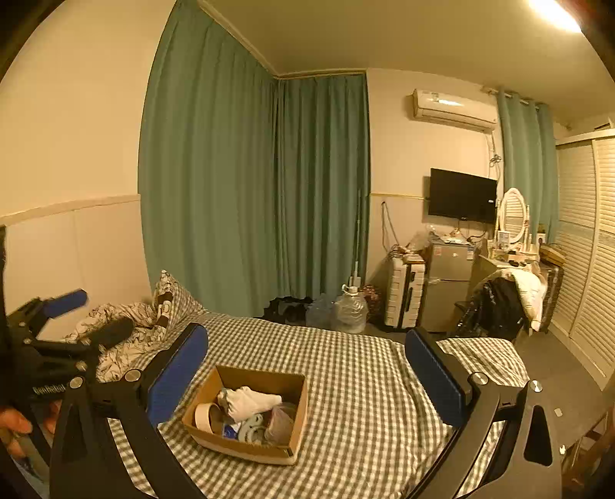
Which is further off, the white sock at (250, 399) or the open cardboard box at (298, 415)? The white sock
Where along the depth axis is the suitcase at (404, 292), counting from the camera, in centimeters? Approx. 179.3 cm
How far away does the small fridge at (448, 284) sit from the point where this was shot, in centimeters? Approx. 170.7 cm
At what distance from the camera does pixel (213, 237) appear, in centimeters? Approx. 141.0 cm
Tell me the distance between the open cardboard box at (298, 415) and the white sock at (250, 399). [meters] Approx. 0.125 m
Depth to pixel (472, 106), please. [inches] Approx. 58.0 in
